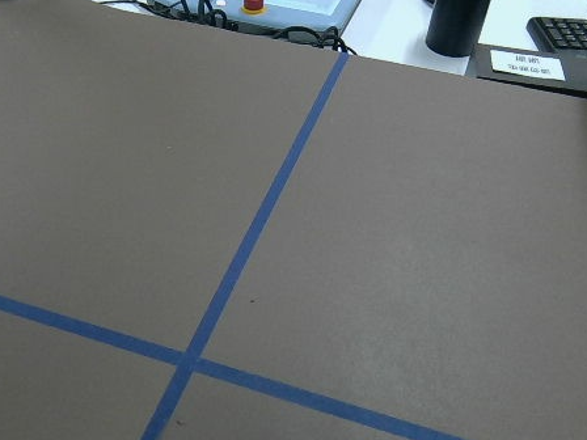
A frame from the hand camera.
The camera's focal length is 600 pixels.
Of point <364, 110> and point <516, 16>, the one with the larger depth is point <516, 16>.
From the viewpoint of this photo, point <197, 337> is thirty-eight centimetres away.
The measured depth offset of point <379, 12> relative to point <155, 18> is twenty-one centimetres.
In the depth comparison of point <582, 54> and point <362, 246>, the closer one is point <362, 246>.
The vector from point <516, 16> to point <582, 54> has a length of fifteen centimetres.
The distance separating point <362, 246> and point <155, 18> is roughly thirty-seven centimetres.
